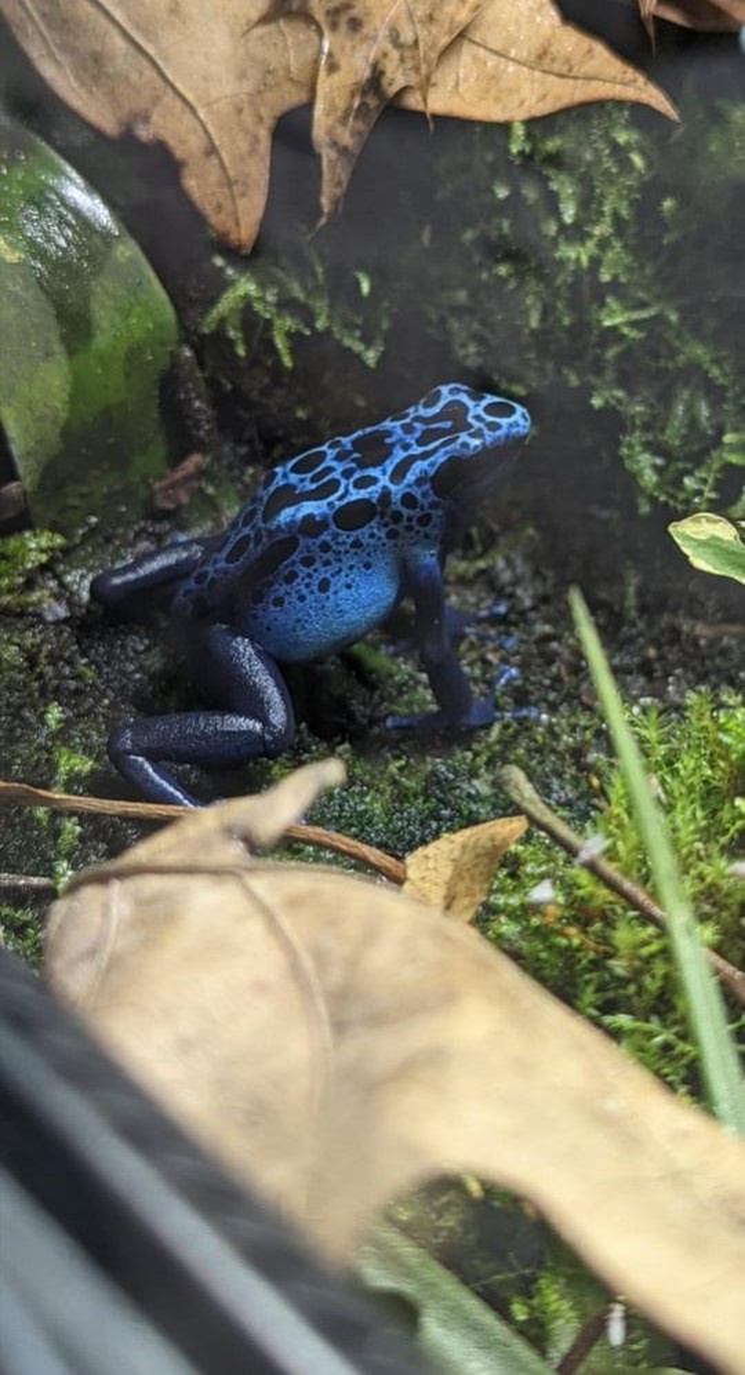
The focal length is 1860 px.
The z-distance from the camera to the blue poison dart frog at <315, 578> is 163 mm.
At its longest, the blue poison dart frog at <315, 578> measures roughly 47 mm.
